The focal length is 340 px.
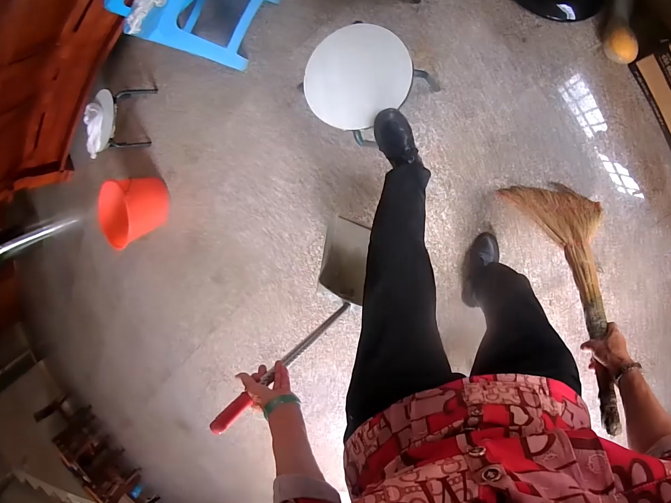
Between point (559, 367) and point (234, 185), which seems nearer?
point (559, 367)

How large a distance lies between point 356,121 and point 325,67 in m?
0.161

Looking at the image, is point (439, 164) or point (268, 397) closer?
point (268, 397)

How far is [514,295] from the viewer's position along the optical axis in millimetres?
562

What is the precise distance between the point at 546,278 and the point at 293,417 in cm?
87.9

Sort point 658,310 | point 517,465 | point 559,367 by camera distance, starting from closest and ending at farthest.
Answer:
point 517,465 → point 559,367 → point 658,310

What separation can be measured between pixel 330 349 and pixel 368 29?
1.112 meters

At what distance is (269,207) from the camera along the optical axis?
4.132 ft

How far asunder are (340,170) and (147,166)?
104.4 cm

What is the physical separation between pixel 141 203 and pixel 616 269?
1.817 meters

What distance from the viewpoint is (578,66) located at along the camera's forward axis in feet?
2.304

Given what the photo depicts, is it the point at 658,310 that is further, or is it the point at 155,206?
the point at 155,206

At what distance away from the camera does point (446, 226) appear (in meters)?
1.012

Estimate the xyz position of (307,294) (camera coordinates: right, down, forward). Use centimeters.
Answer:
(-10.7, 16.3, 129.7)

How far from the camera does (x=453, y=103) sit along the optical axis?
0.902 metres

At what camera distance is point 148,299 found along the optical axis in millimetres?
1796

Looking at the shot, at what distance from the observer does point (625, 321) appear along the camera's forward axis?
825mm

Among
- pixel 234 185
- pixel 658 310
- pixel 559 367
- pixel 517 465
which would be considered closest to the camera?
pixel 517 465

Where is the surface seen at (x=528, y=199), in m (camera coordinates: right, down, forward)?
(0.490, -0.144, 0.768)

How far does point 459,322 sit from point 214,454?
6.508 feet

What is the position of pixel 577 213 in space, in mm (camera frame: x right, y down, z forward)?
(615, -112, 710)

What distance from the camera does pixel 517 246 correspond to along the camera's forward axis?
3.079ft

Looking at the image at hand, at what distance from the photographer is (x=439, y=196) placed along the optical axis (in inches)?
39.19
